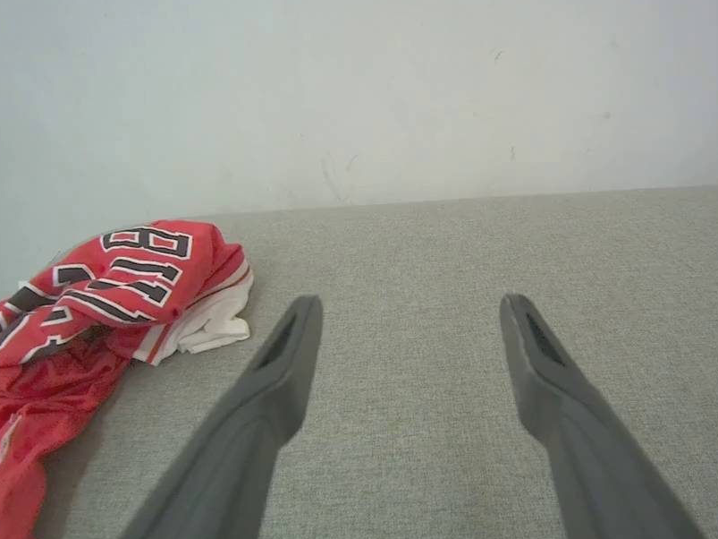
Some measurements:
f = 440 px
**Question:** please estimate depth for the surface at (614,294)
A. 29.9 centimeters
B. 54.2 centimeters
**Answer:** A.

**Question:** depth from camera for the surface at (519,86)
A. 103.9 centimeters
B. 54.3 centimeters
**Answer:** B.

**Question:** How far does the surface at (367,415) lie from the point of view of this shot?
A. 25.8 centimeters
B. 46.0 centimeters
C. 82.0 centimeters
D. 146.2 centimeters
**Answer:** A.

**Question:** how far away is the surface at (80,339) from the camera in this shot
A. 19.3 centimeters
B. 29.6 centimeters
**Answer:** B.

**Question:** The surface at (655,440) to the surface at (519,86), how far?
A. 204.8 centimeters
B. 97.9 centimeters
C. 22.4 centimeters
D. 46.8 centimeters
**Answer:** D.

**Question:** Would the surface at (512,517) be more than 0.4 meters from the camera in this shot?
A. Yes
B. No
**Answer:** B.

